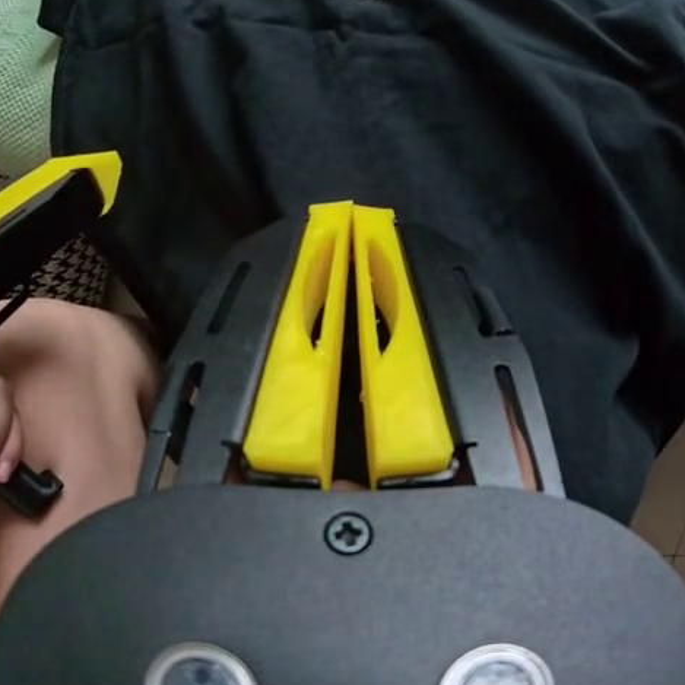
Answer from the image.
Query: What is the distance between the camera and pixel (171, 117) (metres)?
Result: 0.232
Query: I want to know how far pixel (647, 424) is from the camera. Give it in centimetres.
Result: 20.2
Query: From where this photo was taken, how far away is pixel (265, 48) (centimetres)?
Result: 21.9
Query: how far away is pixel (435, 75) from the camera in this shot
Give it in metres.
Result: 0.204
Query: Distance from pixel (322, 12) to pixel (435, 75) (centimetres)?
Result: 9.9
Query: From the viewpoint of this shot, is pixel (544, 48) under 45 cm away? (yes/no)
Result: yes
